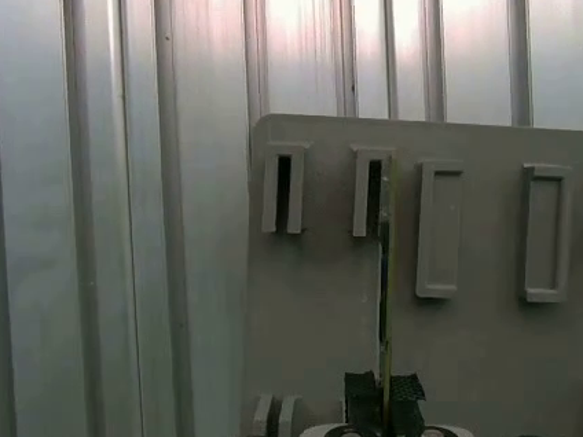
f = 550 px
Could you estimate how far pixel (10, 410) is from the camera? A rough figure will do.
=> Close to 10 in.
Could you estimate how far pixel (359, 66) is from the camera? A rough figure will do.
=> Close to 9 in.
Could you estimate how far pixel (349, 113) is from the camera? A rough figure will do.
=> Close to 10 in.
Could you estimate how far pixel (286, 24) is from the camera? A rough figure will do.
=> Close to 9 in.
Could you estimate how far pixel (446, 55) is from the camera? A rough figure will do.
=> Close to 9 in.
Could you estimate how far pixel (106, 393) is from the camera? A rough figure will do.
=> Close to 10 in.
